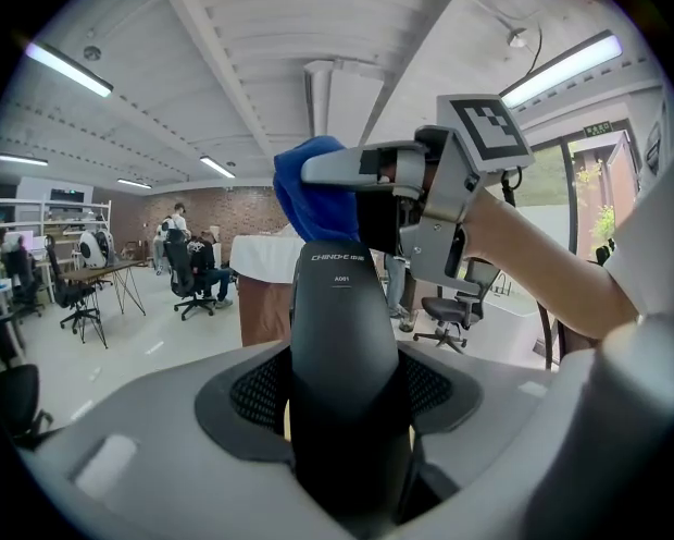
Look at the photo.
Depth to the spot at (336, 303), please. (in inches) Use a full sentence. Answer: Seen from the camera, the spot at (336, 303) lies at a depth of 4.2 in.
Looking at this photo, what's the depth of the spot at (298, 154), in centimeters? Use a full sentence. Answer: From where the picture was taken, the spot at (298, 154) is about 13.5 cm away.
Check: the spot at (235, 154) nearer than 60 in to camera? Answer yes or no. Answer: no
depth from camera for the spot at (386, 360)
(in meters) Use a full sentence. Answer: From where the picture was taken, the spot at (386, 360) is about 0.093 m away.
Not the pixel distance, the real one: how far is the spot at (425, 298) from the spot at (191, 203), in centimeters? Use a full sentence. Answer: Measured point to point, the spot at (425, 298) and the spot at (191, 203) are 571.7 cm apart.
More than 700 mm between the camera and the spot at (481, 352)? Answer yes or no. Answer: yes
